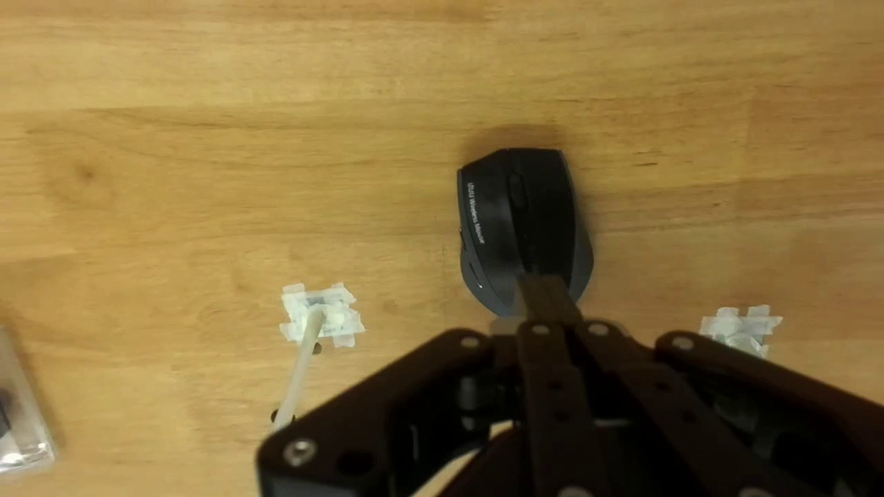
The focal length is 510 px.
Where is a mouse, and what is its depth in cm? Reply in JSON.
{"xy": [491, 221], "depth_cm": 25.4}
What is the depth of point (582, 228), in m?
0.266
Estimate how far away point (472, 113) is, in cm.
25.5
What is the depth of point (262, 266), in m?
0.288
